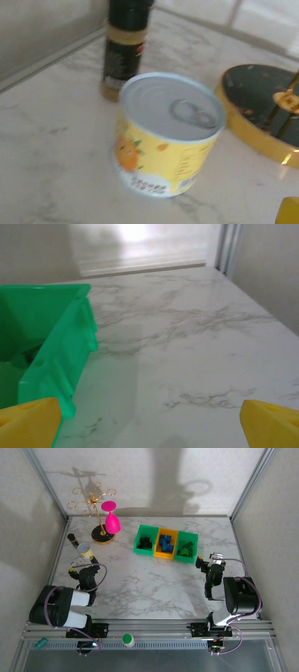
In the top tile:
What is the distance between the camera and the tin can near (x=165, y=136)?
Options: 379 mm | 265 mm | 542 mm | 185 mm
185 mm
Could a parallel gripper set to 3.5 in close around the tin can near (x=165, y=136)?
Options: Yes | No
Yes
